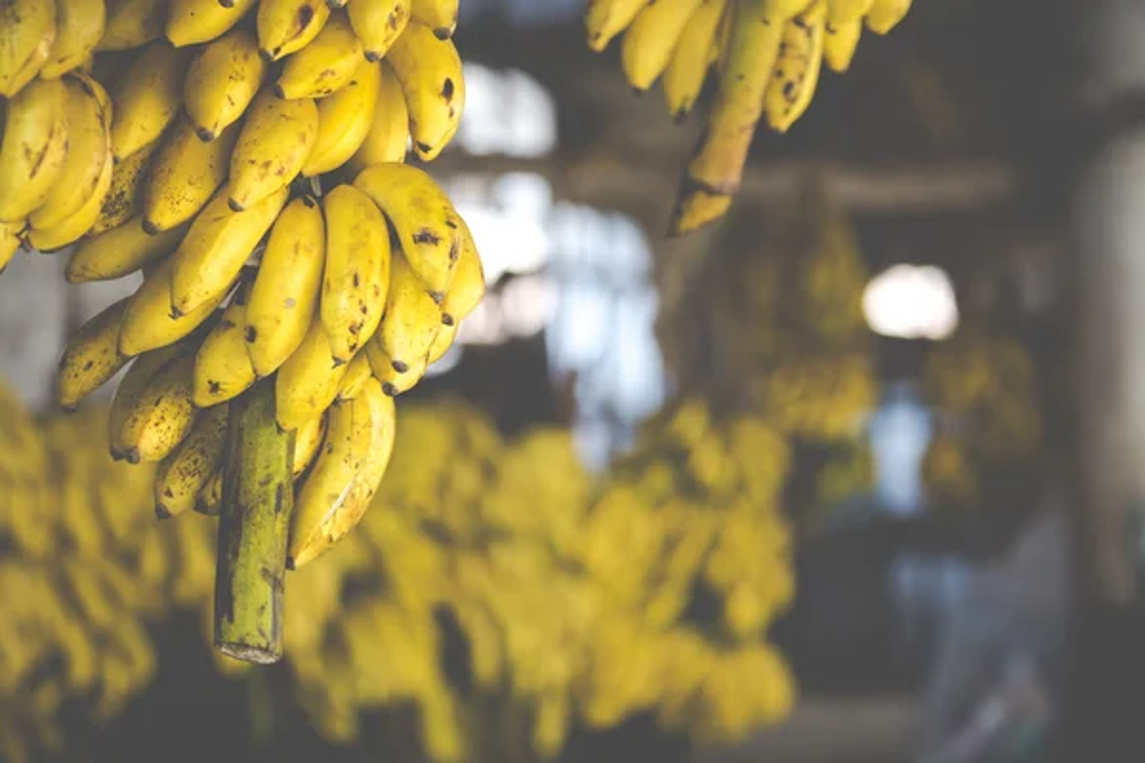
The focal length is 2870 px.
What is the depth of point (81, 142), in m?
1.645
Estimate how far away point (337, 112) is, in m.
1.706
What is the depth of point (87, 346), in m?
1.735
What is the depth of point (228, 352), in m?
1.680
